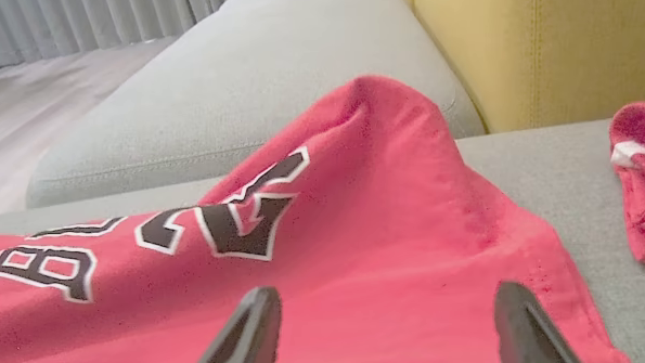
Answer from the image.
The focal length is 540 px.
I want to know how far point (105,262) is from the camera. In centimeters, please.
I'd estimate 24.4 centimeters.
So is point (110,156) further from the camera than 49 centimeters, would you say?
yes
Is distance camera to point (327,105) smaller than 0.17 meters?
no
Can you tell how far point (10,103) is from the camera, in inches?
Roughly 113.8 inches.
